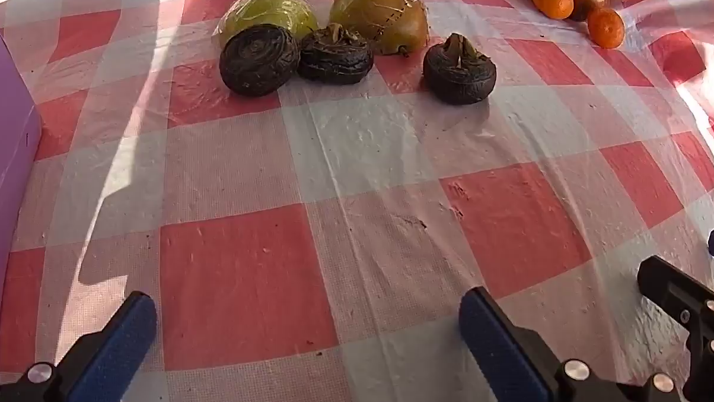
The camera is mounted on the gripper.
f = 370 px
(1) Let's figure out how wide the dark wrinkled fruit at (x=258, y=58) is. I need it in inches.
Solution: Roughly 1.6 in
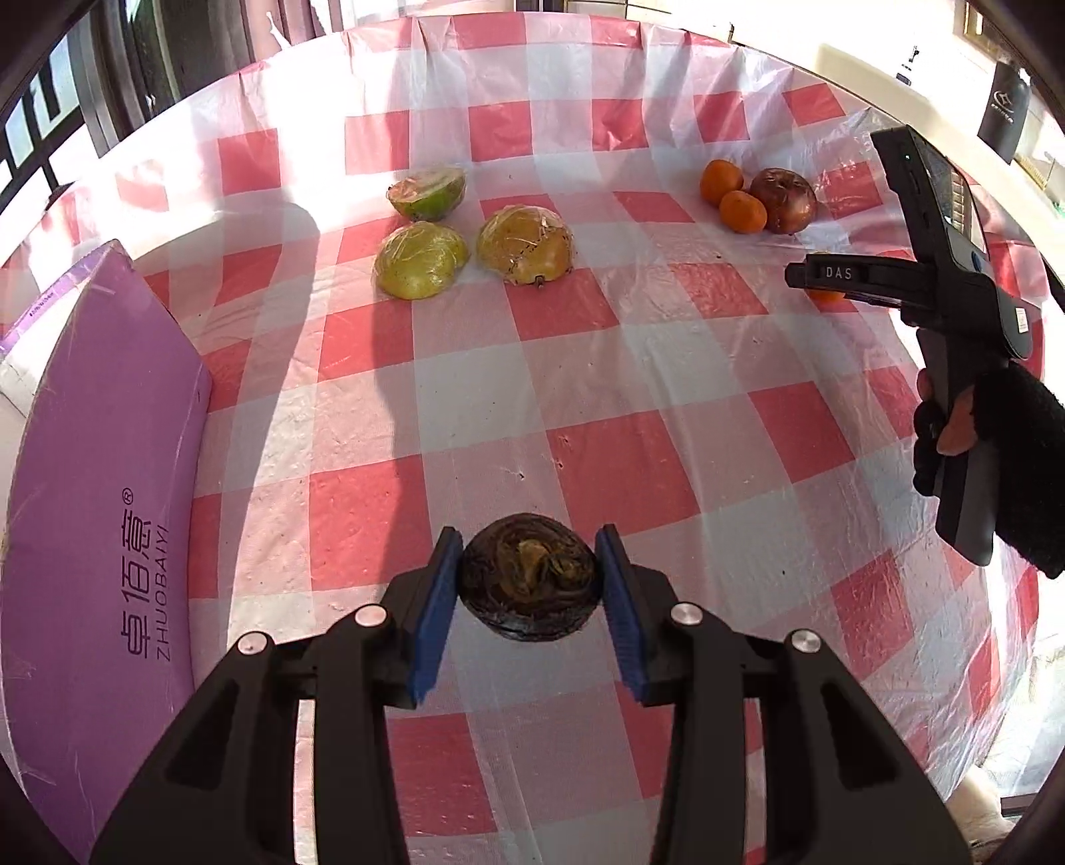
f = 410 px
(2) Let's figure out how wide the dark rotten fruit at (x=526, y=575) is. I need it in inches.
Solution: Roughly 1.5 in
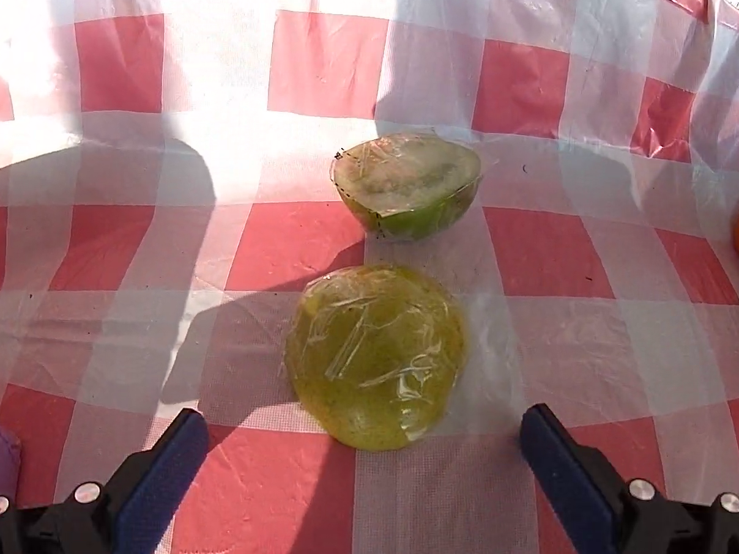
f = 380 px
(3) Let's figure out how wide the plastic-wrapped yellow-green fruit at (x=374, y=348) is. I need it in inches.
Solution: Roughly 2.0 in
